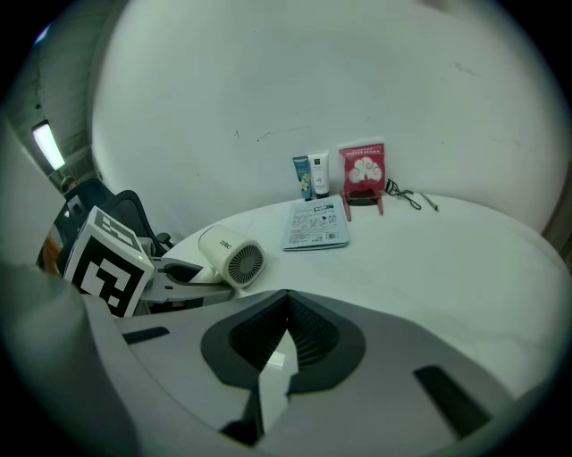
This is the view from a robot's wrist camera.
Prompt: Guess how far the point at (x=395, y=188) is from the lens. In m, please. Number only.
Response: 0.26

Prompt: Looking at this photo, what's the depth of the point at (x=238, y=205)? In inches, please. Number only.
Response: 18

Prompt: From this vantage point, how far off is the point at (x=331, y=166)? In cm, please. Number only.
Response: 29

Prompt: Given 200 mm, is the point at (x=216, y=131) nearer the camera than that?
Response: no

